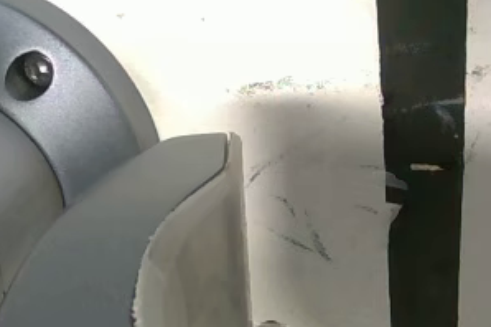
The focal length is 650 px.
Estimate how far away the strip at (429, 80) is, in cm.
15.3
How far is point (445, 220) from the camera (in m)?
0.179
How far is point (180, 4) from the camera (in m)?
0.166
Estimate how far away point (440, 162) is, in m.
0.169
